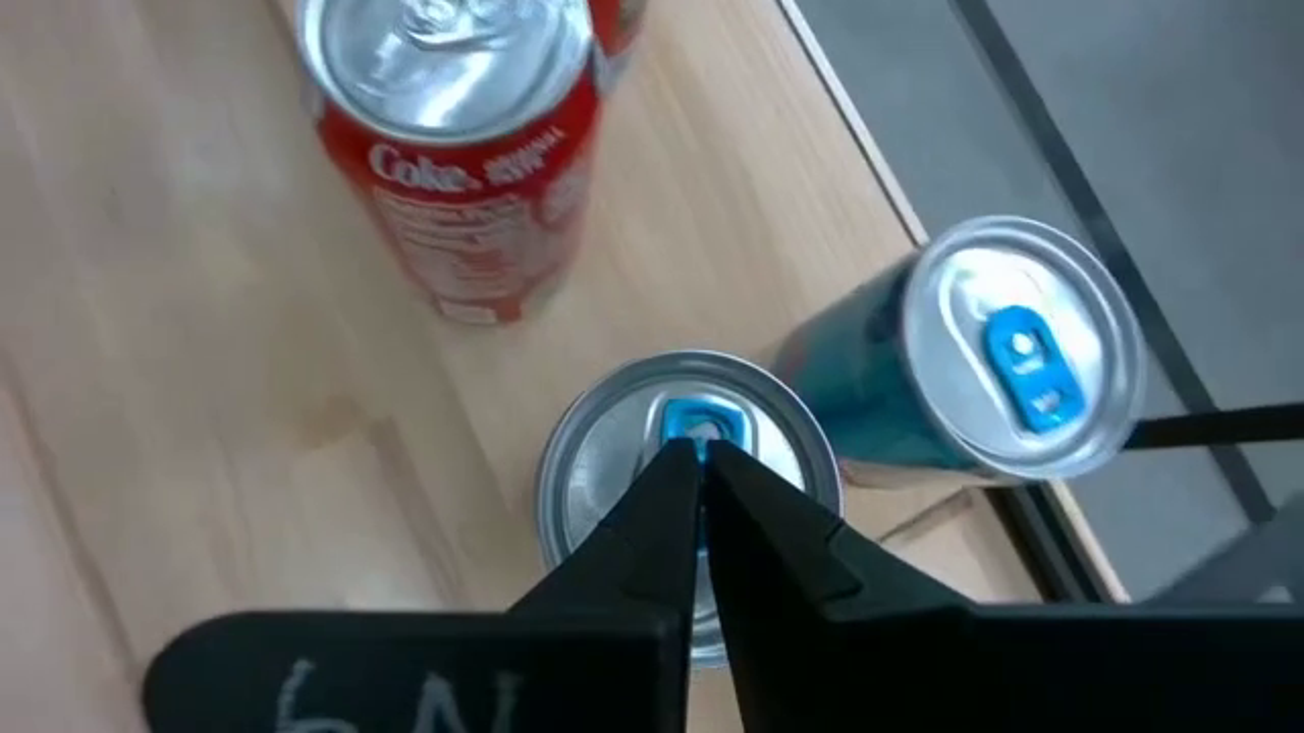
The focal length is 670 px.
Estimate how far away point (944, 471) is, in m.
0.132
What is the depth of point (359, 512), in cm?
26.3
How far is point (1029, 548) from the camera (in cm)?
30.5
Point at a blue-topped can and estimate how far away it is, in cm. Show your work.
Pixel: (966, 369)
Edge pixels: (902, 263), (1045, 477)
Span in pixels = sqrt((1045 - 902)**2 + (477 - 263)**2) = 257 px
Physical span ~ 4.7 cm
Distance from the camera = focal length * physical span / span in pixels = 670 * 4.7 / 257 = 12.3 cm
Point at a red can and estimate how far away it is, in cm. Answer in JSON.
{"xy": [459, 113], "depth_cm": 12.6}
